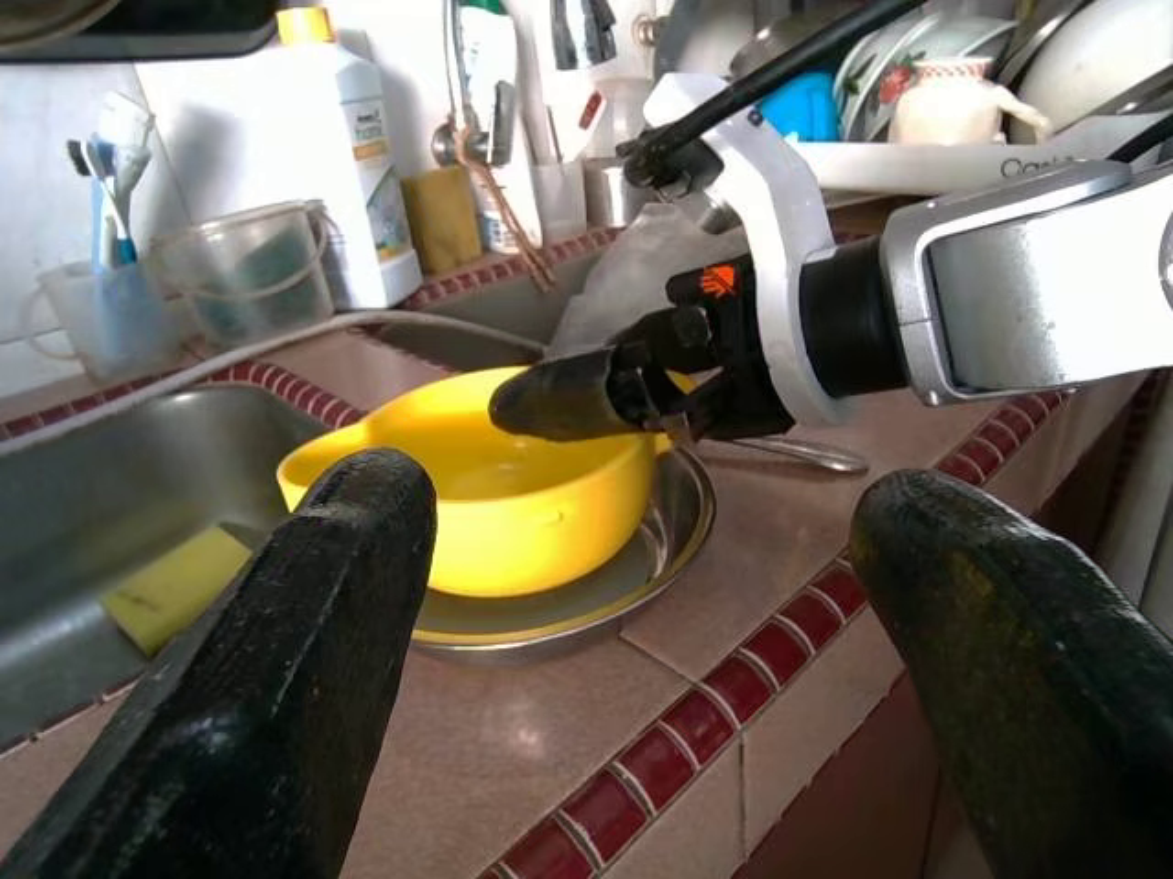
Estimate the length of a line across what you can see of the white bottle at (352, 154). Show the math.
Actual span ≈ 7.2 cm
Edge pixels: (299, 166), (389, 147)
Span in the image = √((389 − 299)² + (166 − 147)²) = 92 px
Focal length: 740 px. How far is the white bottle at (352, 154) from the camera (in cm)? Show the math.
Depth = focal length × actual span / span in the image = 740 × 7.2 / 92 = 57.9 cm
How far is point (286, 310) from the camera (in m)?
0.550
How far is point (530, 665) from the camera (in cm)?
24.1
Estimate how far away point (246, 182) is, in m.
0.615
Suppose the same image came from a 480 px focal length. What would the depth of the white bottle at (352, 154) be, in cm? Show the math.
Depth = focal length × actual span / span in the image = 480 × 7.2 / 92 = 37.6 cm
